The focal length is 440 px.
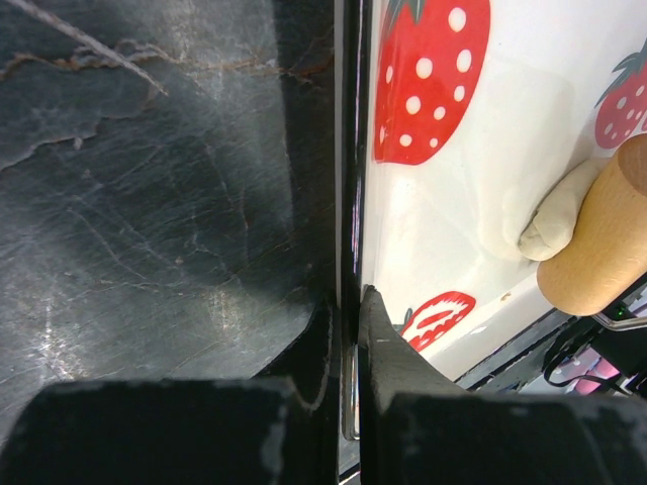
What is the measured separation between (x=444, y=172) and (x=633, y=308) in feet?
2.034

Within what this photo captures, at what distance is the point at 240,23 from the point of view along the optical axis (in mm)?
78

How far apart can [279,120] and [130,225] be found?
37 millimetres

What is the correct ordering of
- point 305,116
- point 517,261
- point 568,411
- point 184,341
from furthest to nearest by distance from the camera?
point 517,261
point 184,341
point 305,116
point 568,411

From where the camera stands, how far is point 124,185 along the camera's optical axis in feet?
0.281

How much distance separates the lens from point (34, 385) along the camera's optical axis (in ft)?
0.345

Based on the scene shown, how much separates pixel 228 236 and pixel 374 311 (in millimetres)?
44

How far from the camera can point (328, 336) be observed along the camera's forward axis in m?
0.102

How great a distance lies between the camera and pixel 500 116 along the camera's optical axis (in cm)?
13.7

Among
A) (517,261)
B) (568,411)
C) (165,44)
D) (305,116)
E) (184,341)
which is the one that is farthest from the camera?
(517,261)

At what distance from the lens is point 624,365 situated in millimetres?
460

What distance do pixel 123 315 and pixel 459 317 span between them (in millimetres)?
172

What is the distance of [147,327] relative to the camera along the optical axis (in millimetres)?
113

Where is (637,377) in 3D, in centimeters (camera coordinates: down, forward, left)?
(14.7, 44.7, -34.2)

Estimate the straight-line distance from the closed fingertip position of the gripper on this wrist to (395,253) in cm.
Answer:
2.3

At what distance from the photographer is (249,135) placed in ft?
0.306

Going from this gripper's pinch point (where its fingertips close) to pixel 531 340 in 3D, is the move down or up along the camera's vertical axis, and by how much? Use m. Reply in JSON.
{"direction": "down", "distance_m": 0.065}

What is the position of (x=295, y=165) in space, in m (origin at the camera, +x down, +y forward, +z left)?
(-0.018, 0.105, 0.006)

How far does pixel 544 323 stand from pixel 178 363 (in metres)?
0.320

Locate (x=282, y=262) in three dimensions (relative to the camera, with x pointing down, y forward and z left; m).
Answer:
(0.006, 0.125, 0.011)

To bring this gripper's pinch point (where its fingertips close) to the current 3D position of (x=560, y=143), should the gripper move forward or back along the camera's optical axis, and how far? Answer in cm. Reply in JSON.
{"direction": "forward", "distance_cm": 2.2}

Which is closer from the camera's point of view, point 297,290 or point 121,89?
point 121,89

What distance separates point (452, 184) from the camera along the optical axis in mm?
146

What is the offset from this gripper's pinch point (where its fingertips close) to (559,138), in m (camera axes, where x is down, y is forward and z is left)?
(-0.061, 0.019, -0.085)

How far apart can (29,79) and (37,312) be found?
0.159ft

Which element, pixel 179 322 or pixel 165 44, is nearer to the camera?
pixel 165 44

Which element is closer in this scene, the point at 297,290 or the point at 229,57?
the point at 229,57
